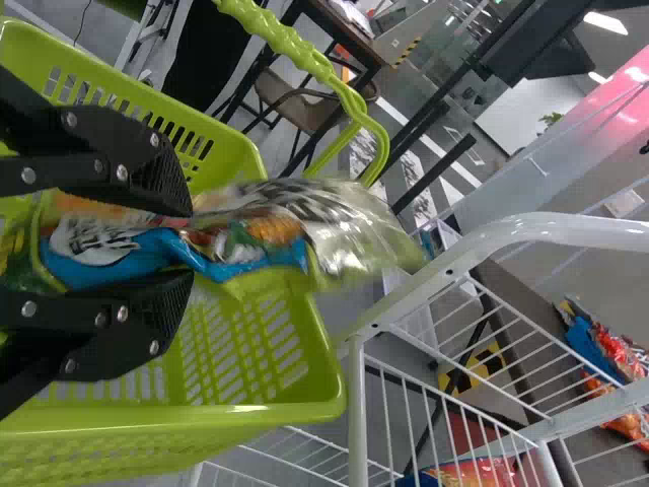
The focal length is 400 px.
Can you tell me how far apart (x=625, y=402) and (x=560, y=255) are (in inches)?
59.26

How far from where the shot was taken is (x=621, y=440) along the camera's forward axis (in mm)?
1050

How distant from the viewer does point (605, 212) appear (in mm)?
1674

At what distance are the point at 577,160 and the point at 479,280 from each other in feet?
3.68

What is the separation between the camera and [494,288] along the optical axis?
4.009ft

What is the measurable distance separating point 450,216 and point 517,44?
46.32 inches

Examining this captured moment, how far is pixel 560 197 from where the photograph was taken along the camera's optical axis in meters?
1.97

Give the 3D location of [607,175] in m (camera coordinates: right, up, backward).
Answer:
(1.260, 0.300, -1.789)

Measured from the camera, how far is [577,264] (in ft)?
5.39

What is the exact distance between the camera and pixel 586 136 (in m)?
1.88

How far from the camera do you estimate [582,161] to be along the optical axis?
6.187 feet

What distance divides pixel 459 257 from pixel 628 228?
0.11 m

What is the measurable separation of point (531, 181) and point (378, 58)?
1.25 meters

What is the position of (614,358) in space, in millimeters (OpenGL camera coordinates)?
(829, -343, -1152)

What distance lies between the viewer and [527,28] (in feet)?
5.59

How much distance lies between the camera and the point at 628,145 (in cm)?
172.5

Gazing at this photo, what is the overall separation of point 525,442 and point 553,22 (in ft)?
5.95

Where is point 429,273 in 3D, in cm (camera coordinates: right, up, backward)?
(7.2, -2.3, -28.5)
